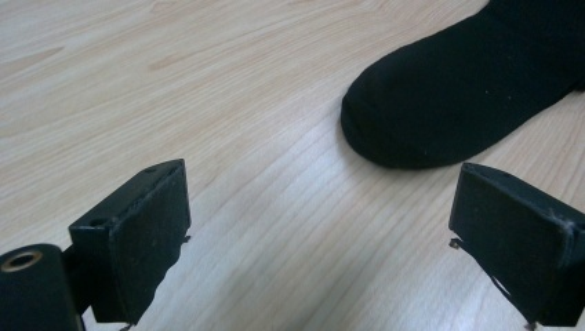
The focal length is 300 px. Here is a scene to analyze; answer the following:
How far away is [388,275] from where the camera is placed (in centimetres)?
12.8

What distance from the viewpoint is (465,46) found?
0.647 feet

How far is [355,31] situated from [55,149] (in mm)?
202

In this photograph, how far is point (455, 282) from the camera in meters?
0.128

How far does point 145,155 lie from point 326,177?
9.4cm

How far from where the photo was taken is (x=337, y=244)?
5.29 inches

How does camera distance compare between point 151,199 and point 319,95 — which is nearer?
point 151,199

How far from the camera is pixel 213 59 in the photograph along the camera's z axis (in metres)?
0.195

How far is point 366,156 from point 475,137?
0.200 feet

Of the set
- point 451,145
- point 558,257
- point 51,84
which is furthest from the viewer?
point 51,84

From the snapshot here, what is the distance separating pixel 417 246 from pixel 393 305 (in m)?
0.029

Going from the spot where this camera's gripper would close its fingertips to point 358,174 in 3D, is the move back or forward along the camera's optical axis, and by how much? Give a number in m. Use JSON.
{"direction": "forward", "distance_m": 0.042}

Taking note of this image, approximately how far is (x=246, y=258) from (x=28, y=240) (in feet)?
0.311

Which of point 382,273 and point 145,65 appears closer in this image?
point 382,273

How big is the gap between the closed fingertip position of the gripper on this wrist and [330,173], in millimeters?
43

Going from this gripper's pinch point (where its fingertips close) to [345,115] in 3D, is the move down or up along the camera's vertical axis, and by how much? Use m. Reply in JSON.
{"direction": "up", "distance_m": 0.035}

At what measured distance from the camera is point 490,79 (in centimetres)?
18.6

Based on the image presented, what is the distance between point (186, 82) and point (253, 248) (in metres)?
0.113

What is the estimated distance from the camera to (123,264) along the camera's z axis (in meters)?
0.063

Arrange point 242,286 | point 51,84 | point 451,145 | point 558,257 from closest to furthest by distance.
point 558,257 < point 242,286 < point 451,145 < point 51,84

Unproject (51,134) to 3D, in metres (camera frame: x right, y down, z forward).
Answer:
(-0.128, -0.016, 0.158)

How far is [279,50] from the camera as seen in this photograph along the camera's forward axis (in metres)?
0.203

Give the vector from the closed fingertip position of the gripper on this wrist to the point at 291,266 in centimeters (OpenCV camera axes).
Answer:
(-1.0, 3.7, 1.6)

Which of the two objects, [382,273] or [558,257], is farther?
[382,273]

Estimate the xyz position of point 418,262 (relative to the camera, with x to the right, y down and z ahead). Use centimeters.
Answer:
(5.7, 4.3, 13.2)

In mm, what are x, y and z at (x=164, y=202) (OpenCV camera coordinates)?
(-34, 10, 80)

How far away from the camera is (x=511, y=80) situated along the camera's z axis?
7.37 inches
